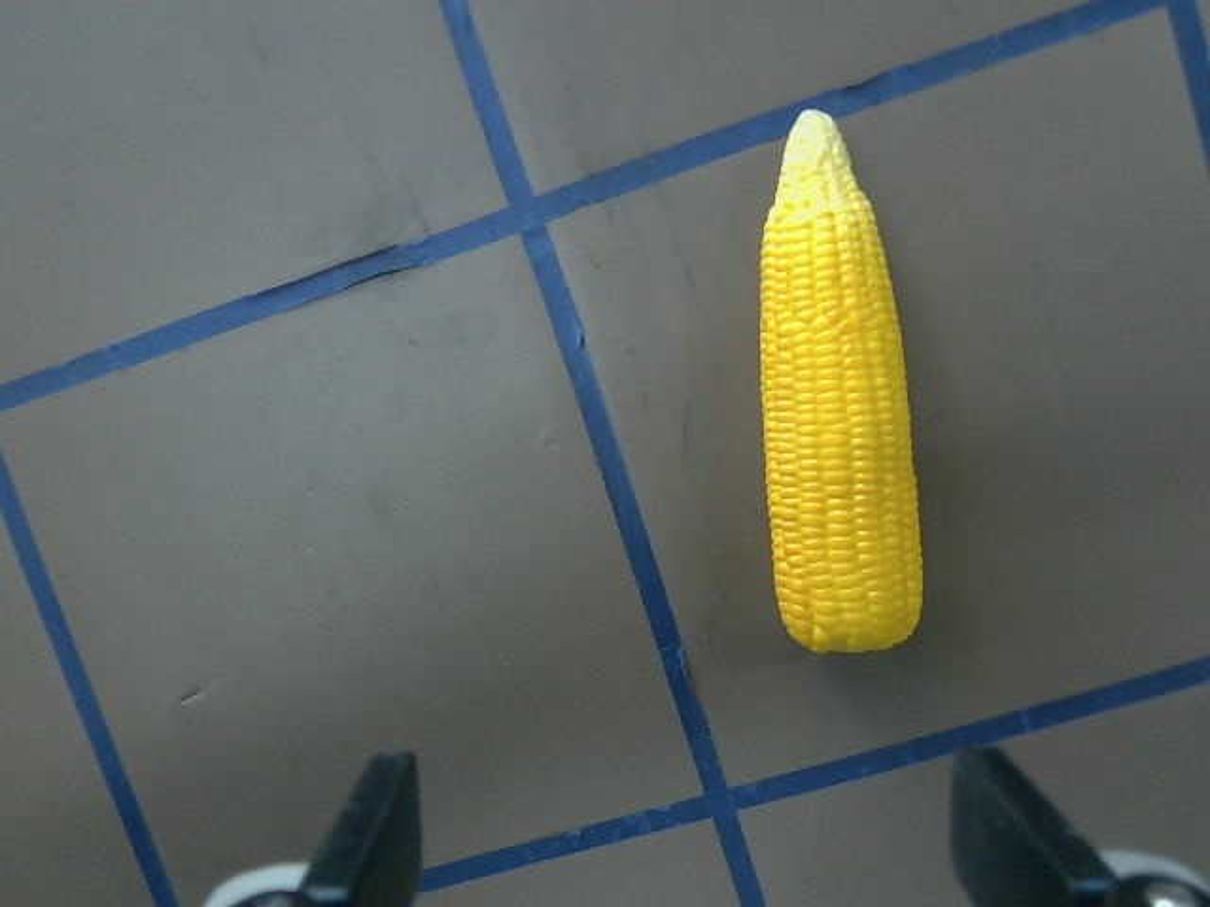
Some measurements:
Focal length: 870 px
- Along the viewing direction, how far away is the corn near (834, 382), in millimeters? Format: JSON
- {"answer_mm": 282}
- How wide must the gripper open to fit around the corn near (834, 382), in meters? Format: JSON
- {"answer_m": 0.046}
